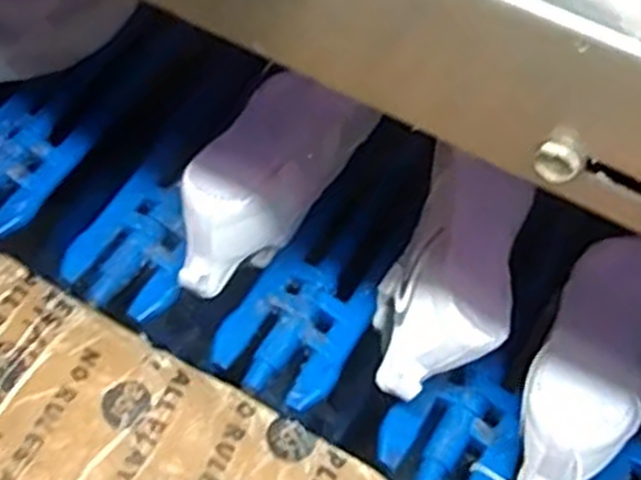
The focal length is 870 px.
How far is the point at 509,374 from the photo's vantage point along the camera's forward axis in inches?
25.52

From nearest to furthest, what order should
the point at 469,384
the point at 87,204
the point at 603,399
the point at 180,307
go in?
the point at 603,399, the point at 469,384, the point at 87,204, the point at 180,307

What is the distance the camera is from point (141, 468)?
1.833ft

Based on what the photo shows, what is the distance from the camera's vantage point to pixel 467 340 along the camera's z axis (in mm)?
567

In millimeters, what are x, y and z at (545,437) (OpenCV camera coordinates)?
(138, 122, 542)

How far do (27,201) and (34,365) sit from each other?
0.173 metres

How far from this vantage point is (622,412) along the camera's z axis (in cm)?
53.8

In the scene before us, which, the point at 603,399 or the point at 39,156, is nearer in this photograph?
the point at 603,399

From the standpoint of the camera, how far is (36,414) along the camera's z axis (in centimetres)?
57.4

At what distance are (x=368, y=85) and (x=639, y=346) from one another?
0.296 meters

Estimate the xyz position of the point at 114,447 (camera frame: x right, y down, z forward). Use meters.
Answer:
(-0.136, 0.137, 0.565)

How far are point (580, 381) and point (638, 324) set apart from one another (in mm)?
83

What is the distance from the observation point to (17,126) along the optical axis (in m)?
0.738

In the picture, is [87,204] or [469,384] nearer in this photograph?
[469,384]

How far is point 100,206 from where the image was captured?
2.304ft

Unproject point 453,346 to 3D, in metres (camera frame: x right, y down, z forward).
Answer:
(0.086, 0.070, 0.571)

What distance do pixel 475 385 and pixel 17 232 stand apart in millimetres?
382

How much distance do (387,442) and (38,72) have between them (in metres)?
0.434

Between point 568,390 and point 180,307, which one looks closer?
point 568,390

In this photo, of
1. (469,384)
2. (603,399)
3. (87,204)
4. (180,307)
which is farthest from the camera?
(180,307)

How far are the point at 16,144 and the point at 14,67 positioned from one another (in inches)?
2.72

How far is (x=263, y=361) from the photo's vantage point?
2.102 ft

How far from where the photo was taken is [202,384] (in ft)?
1.947
